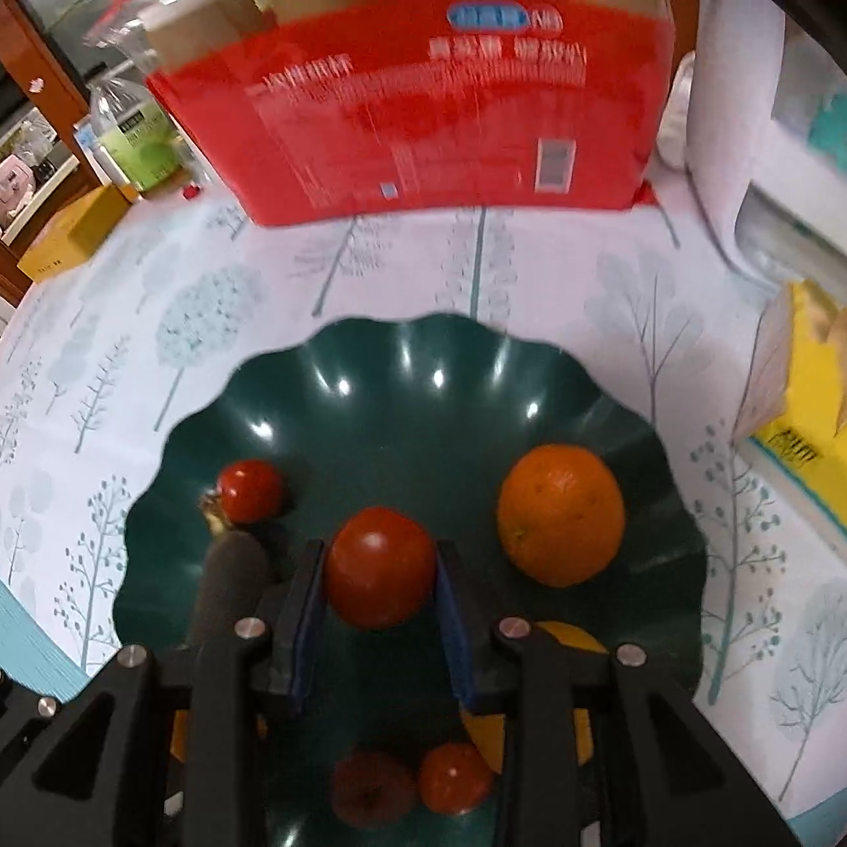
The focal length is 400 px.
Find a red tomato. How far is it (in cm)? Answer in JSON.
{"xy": [379, 571], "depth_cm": 10.3}
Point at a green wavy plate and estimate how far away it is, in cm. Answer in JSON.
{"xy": [416, 419], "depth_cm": 16.3}
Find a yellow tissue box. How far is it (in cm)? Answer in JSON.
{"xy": [79, 227], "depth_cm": 30.5}
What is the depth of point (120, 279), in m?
0.29
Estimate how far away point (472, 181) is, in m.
0.19
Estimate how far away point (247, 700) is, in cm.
6.1
